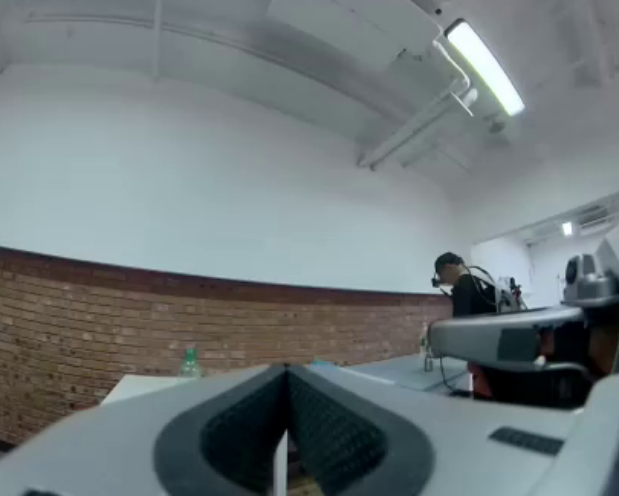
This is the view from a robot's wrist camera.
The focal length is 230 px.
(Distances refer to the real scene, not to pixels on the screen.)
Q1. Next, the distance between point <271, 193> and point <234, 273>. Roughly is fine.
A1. 71 cm

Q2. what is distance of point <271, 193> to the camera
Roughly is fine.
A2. 179 cm

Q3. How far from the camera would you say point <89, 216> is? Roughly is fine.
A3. 107 cm

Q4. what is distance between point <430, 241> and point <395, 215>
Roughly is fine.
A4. 69 cm

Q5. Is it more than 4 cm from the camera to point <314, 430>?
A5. Yes

